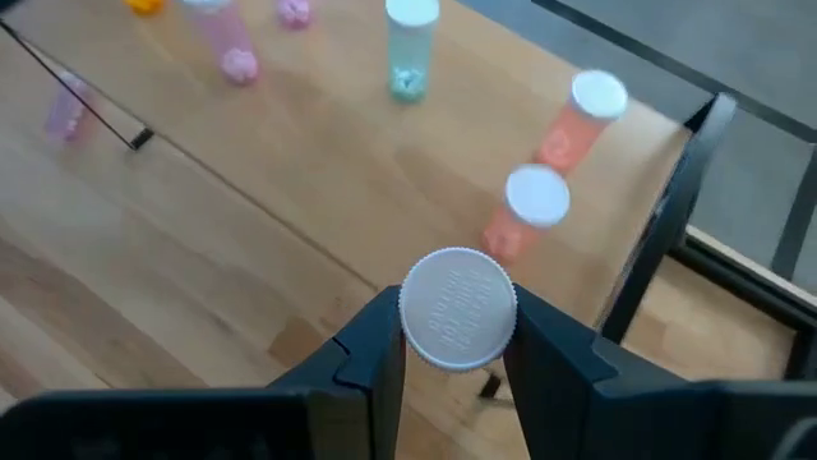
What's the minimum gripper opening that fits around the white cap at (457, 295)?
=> 25 mm
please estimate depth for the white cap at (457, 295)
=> 87 mm
